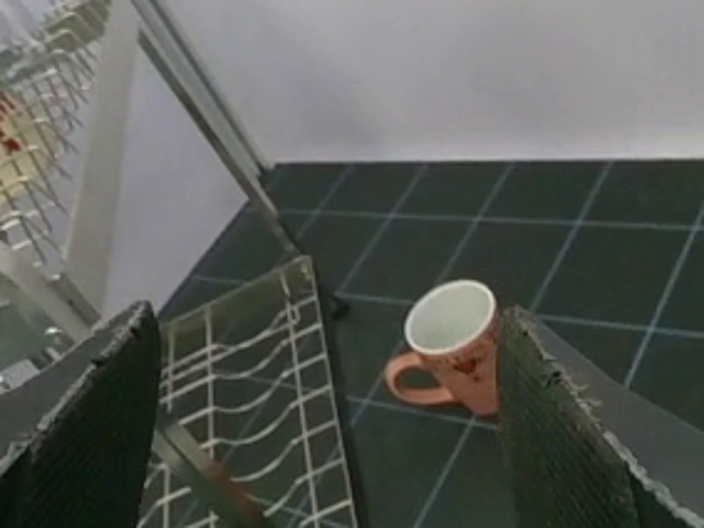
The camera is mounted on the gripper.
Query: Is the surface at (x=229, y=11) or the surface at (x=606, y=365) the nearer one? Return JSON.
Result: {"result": "surface at (x=606, y=365)"}
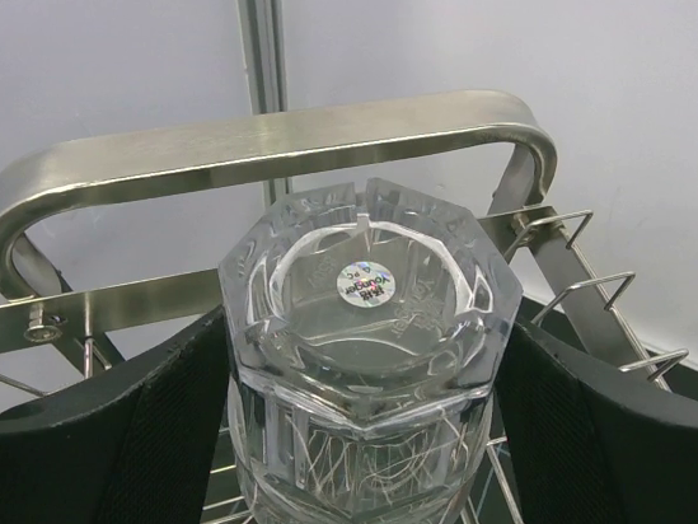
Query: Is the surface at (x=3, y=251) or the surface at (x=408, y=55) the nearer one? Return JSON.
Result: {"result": "surface at (x=3, y=251)"}
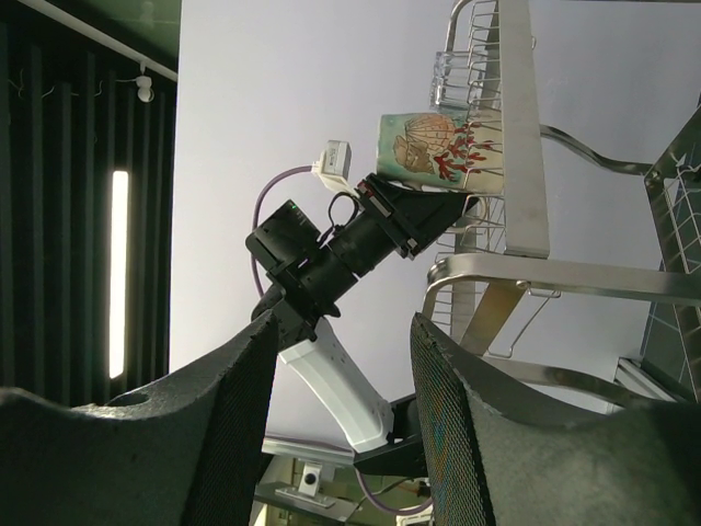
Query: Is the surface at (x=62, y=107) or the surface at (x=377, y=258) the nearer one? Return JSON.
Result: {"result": "surface at (x=377, y=258)"}
